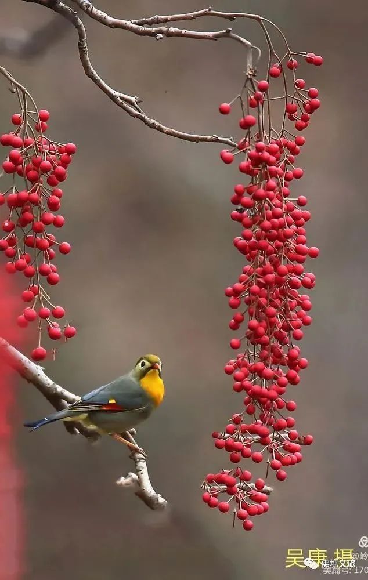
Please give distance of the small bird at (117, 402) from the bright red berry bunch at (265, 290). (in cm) ~18.0 cm
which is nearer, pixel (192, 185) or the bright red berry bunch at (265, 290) It looks like the bright red berry bunch at (265, 290) is nearer.
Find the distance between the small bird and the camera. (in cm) The small bird sits about 84.5 cm away.
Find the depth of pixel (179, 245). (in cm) That's 101.0 cm.
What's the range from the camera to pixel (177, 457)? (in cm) 96.4 cm.
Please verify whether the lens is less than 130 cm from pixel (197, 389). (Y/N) Y
